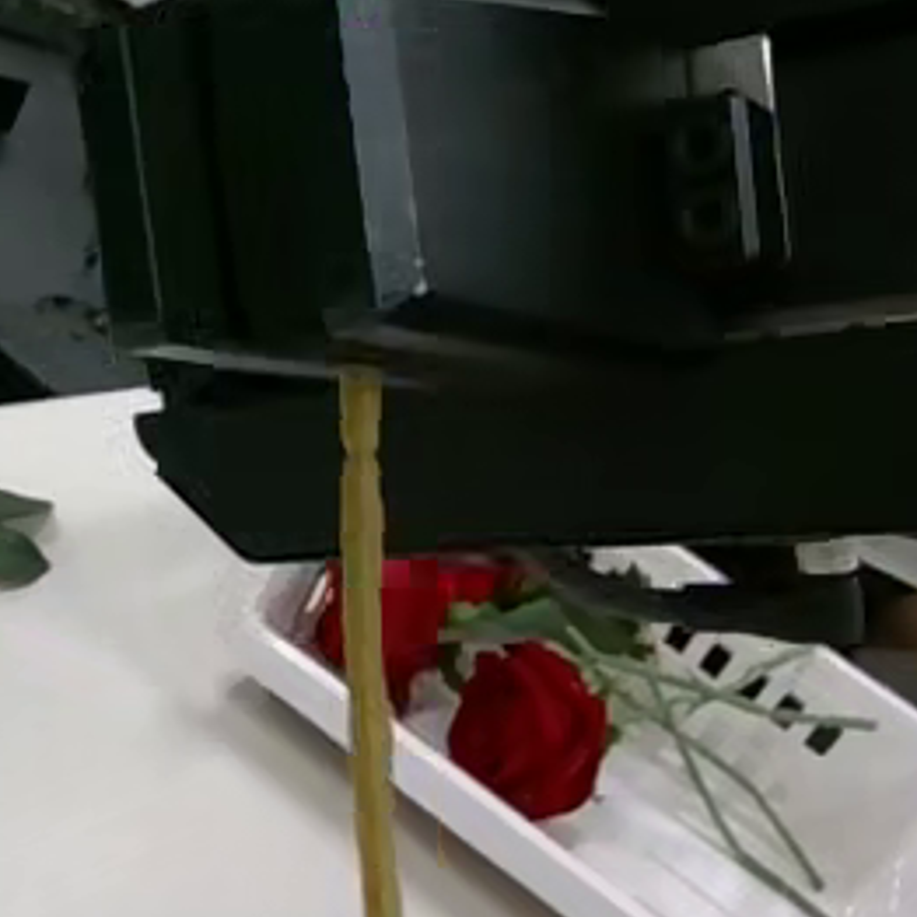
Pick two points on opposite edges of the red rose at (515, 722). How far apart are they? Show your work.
Actual span ≈ 6.9 cm
Edge pixels: (464, 702), (601, 756)
Span in pixels = √((601 − 464)² + (756 − 702)²) = 147 px
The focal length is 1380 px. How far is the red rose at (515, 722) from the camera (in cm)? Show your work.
Distance from the camera = focal length × actual span ÷ span in pixels = 1380 × 6.9 ÷ 147 = 64.8 cm
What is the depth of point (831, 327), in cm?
12.2
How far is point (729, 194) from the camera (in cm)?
12.0
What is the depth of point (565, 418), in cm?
13.3
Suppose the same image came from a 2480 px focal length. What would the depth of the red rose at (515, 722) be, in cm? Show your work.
Distance from the camera = focal length × actual span ÷ span in pixels = 2480 × 6.9 ÷ 147 = 116.4 cm
